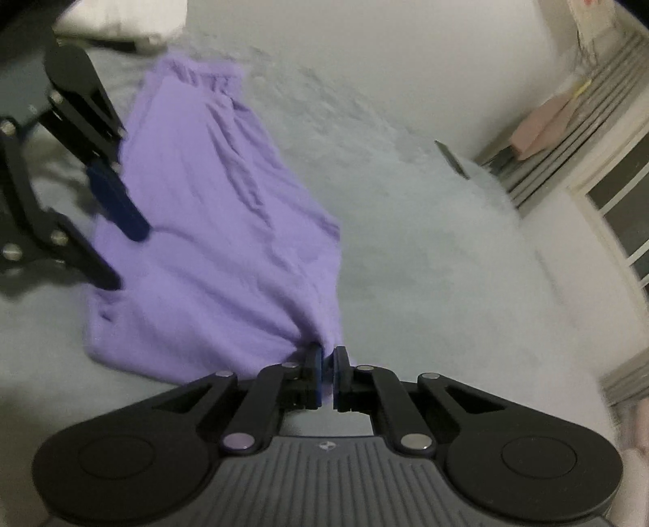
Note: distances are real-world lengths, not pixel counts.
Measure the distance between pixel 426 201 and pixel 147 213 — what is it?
420mm

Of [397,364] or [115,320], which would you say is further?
[397,364]

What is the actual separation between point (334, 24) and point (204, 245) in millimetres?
1349

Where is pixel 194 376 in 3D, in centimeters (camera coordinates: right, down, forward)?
(-6.4, 4.6, 13.0)

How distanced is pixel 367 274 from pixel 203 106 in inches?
9.45

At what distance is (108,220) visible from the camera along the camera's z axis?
0.141 metres

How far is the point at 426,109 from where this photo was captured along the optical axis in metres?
1.569

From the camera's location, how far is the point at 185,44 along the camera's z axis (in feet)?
1.051

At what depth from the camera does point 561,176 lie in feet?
5.474

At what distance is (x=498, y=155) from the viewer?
6.377ft

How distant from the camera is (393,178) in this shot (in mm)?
435

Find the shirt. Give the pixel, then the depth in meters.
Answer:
[211,243], 0.173 meters

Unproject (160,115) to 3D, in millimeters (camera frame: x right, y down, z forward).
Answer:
(-151, -151, 212)

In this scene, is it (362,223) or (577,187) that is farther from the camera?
(577,187)

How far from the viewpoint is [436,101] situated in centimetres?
152.2

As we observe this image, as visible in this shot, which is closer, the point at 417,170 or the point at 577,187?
the point at 417,170

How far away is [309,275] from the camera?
199 mm

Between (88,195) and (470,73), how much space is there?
2014mm
